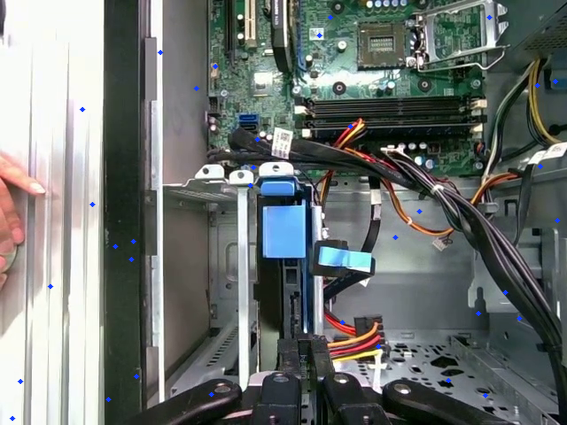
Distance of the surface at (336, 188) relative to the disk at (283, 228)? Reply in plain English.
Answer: About 0.160 metres.
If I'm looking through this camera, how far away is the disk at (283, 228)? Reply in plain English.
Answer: The camera is 0.176 metres from the disk at (283, 228).
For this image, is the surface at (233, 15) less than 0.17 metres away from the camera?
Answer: no
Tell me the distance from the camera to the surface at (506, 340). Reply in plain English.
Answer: The camera is 0.278 metres from the surface at (506, 340).
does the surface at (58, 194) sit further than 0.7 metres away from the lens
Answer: no
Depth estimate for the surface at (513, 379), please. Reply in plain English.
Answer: That's 0.237 metres.
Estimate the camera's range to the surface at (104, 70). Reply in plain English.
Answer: The camera is 0.168 metres from the surface at (104, 70).
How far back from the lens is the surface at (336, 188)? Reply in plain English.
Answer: It's roughly 0.325 metres from the lens.
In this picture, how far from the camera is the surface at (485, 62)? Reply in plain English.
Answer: Roughly 0.294 metres from the viewpoint.
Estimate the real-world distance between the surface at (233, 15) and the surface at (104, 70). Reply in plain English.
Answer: Close to 0.190 metres.
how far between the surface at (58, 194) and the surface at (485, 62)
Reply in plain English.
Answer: Somewhere around 0.418 metres.
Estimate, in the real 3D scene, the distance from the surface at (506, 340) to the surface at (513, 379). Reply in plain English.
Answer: I'd say 0.048 metres.
